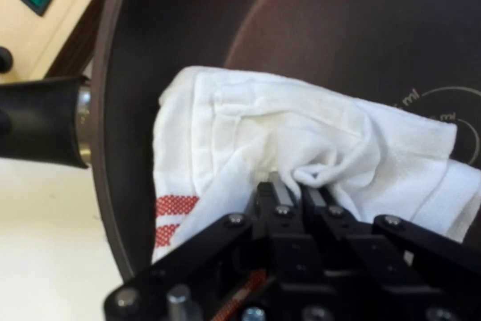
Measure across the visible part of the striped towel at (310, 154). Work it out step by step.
Actual span ≈ 13.6 cm
Edges: (153, 165), (454, 145)
Span in the image = √((454 - 153)² + (165 - 145)²) = 302 px
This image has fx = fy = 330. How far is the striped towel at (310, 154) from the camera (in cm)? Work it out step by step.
Depth = focal length · actual span / span in the image = 330 · 13.6 / 302 = 14.9 cm
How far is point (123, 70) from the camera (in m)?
0.143
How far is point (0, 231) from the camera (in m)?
0.229
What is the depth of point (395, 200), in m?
0.147
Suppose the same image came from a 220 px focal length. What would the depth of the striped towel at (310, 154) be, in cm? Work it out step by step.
Depth = focal length · actual span / span in the image = 220 · 13.6 / 302 = 9.9 cm
